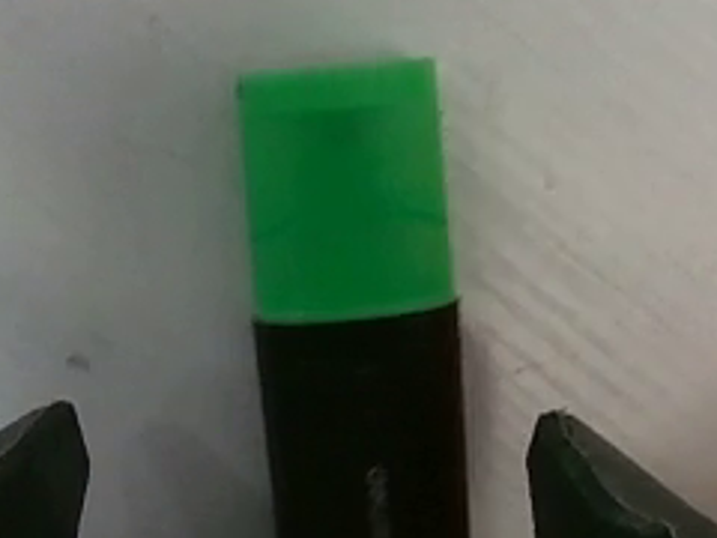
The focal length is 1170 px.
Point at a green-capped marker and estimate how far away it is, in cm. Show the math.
Position in the image: (354, 473)
Edges: (266, 448), (466, 432)
Size in the image = √((466 − 266)² + (448 − 432)²) = 201 px
Physical size ≈ 2.6 cm
Distance from the camera = focal length × physical size / size in the image = 1170 × 2.6 / 201 = 15.1 cm
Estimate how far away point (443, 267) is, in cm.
15.1
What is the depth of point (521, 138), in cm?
16.2
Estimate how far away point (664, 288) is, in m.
0.167
